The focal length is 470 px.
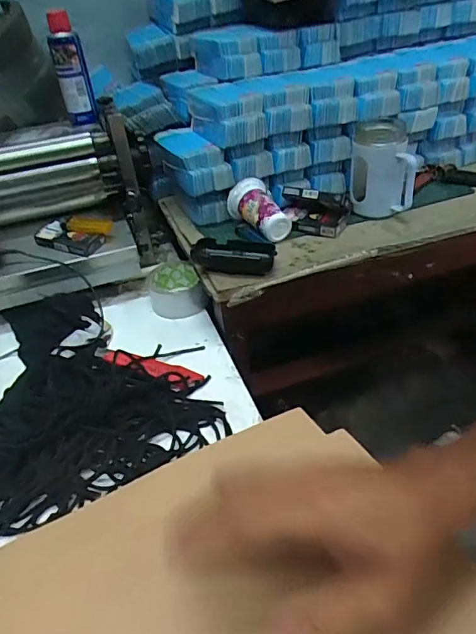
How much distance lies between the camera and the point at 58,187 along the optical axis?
0.74 meters

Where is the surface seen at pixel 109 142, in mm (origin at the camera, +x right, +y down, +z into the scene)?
(-192, -260, 707)

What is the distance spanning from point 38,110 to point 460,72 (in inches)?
29.86

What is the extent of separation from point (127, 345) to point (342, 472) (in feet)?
1.41

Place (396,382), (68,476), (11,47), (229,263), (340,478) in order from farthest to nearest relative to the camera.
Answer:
(396,382)
(11,47)
(229,263)
(68,476)
(340,478)

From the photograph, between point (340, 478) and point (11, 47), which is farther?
point (11, 47)

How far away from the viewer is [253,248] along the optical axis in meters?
0.63

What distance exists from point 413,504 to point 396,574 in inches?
1.54

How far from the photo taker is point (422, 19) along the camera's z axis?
2.756ft

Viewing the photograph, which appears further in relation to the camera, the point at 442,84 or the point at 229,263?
the point at 442,84

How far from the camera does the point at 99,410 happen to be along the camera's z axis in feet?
1.75

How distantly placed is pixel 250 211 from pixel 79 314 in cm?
28.9

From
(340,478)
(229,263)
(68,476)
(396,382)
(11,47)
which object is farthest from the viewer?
(396,382)

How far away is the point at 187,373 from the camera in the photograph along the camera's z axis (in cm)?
60.9

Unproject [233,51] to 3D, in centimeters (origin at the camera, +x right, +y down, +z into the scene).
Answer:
(-0.7, -45.2, 80.7)

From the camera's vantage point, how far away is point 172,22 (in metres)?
0.96

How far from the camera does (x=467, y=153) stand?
0.85m

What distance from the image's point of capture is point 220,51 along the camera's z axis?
810 millimetres

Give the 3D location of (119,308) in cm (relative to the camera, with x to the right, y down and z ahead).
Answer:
(-18.6, -1.3, 74.3)

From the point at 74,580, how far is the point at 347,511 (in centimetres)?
18.3

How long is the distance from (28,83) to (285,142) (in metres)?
0.51

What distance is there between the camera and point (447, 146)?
82.7 cm

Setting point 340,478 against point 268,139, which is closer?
point 340,478
